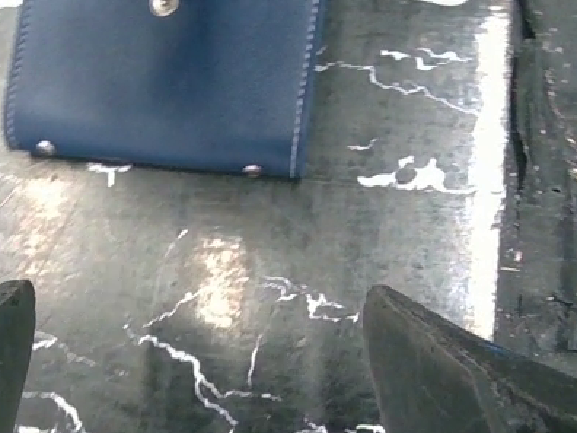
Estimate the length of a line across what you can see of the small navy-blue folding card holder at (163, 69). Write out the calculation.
Actual size ≈ 10.3 cm
Opposite edges: (19, 27), (315, 57)
Apparent size = sqrt((315 - 19)^2 + (57 - 27)^2) = 298 px
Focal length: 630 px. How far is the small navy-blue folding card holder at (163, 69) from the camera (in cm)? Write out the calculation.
Distance from the camera = focal length * actual size / apparent size = 630 * 10.3 / 298 = 21.8 cm
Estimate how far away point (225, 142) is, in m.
0.202
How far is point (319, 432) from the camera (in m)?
0.197
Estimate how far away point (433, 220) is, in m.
0.199
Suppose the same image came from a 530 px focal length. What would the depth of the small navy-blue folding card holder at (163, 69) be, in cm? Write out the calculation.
Distance from the camera = focal length * actual size / apparent size = 530 * 10.3 / 298 = 18.3 cm
